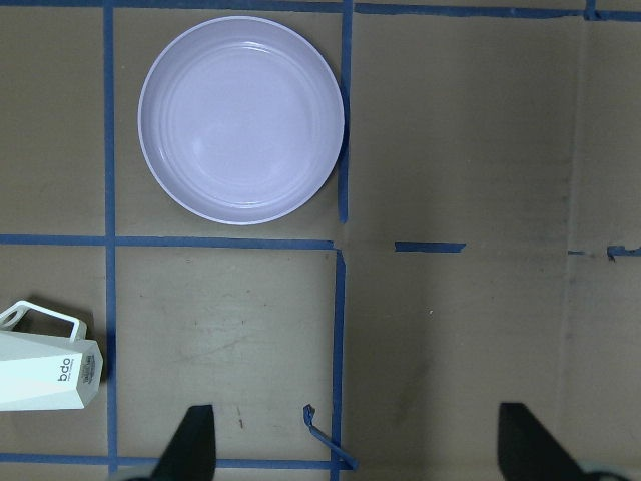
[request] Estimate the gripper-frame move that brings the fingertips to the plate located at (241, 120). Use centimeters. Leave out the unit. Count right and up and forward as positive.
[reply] -9.8, +14.5, +32.9
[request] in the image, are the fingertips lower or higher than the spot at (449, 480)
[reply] higher
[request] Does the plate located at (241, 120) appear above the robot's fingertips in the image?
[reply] yes
